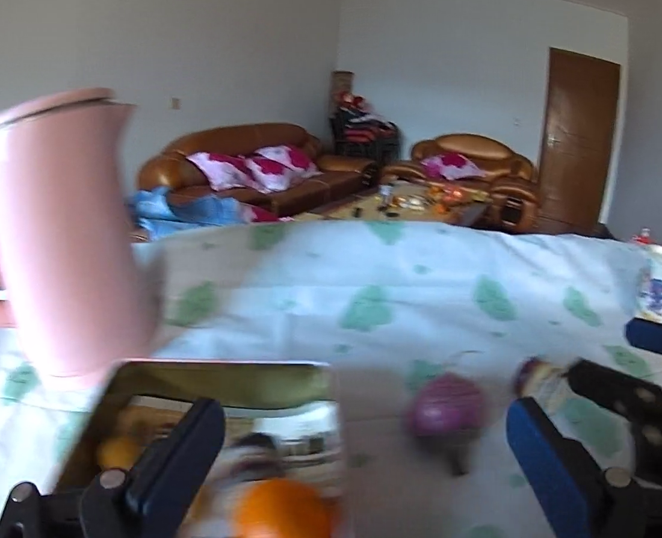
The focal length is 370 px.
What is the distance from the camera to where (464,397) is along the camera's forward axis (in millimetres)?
191

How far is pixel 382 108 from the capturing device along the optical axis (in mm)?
4247

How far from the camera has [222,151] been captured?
8.746ft

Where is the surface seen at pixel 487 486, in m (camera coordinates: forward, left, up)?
(0.176, -0.091, -0.129)

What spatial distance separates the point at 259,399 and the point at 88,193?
0.644 ft

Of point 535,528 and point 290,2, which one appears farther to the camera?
point 290,2

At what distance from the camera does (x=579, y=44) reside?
2.867m

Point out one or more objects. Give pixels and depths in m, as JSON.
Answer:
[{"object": "purple round fruit", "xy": [444, 415], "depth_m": 0.187}, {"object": "open metal tin", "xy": [218, 377], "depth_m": 0.226}, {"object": "orange", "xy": [283, 528], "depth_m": 0.115}, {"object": "tall pink kettle", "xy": [55, 244], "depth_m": 0.214}]

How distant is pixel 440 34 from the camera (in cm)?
359.7

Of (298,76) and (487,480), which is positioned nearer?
(487,480)

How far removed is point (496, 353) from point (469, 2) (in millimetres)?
4645

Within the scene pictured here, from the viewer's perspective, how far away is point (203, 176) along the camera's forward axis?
2335mm

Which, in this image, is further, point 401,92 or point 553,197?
point 401,92

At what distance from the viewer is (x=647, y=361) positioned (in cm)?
26.7

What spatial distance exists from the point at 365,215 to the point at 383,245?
4.790 ft

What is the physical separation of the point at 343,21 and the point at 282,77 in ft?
4.903

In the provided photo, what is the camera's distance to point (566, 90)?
10.410 feet

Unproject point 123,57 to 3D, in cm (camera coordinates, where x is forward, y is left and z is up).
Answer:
(196.7, 147.8, 150.3)
